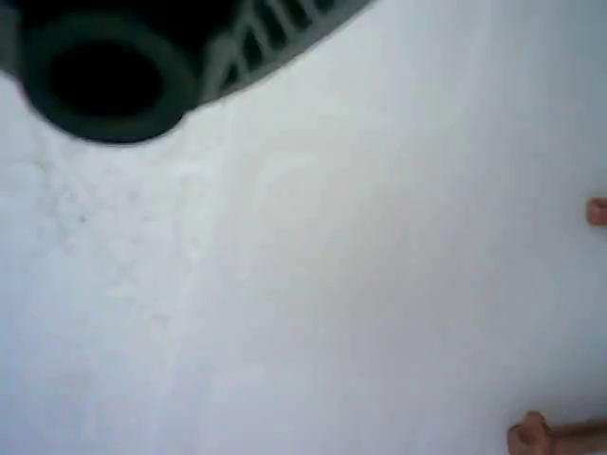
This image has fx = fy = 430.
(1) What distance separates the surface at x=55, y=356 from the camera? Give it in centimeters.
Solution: The camera is separated from the surface at x=55, y=356 by 26.7 cm.
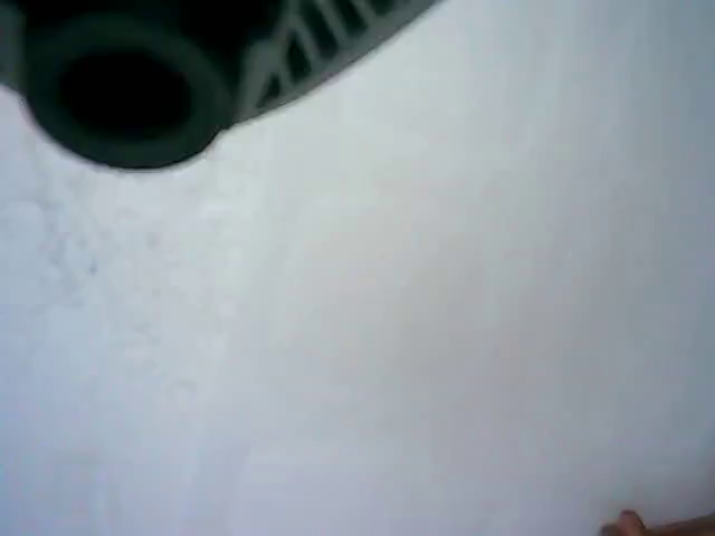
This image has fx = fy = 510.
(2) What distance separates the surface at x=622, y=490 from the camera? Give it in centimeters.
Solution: The camera is separated from the surface at x=622, y=490 by 28.7 cm.
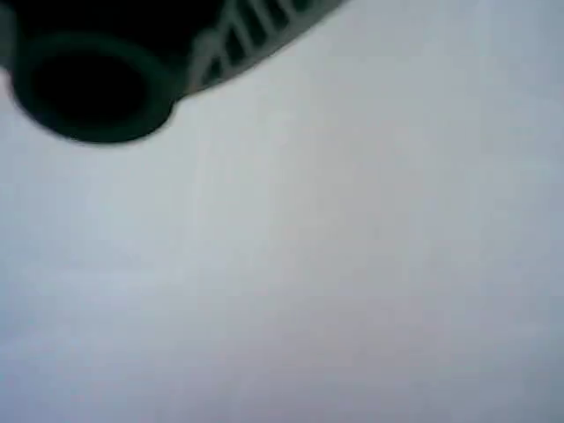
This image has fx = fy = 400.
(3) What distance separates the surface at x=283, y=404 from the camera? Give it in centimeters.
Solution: The camera is separated from the surface at x=283, y=404 by 27.3 cm.
